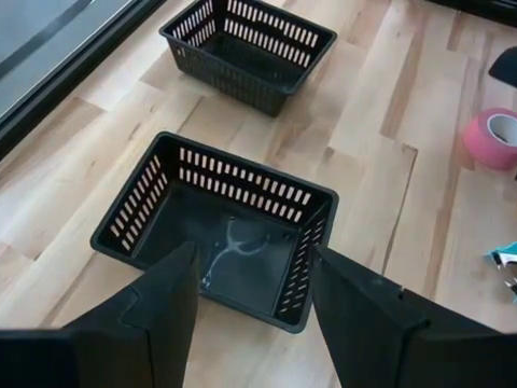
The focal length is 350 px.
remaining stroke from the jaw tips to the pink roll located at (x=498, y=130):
27.4 centimeters.
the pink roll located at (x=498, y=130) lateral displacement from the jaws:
28.2 centimeters right.
